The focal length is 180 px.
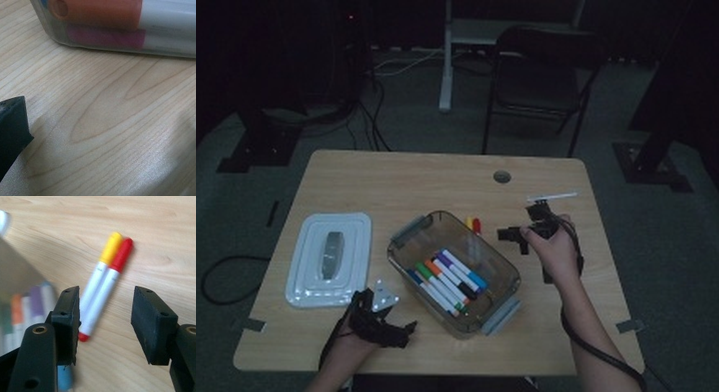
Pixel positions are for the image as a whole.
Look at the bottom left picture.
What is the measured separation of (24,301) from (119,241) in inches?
5.85

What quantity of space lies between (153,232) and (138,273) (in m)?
0.059

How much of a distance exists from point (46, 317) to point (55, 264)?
8.8 cm

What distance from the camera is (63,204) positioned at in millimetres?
310

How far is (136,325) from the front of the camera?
10.6 centimetres

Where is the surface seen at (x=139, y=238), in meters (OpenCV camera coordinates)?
(0.053, -0.071, 0.230)

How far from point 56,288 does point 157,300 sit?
0.184 m

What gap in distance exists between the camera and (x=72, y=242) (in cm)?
26.9

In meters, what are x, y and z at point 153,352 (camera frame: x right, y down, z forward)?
(0.025, 0.026, 0.080)

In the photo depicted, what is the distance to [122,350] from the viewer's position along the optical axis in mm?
190

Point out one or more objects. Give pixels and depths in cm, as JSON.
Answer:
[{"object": "yellow-capped marker", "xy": [100, 269], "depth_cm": 21.7}, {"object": "red-capped marker", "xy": [108, 288], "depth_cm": 20.6}]

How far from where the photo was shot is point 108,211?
26.6cm

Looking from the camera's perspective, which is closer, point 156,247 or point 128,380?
point 128,380

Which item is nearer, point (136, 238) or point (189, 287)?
point (189, 287)

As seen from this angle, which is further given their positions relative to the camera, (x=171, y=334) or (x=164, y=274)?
(x=164, y=274)

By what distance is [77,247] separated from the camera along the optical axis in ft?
0.862

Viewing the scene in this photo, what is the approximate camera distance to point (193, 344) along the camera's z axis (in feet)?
0.217

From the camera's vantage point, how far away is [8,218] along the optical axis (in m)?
0.354
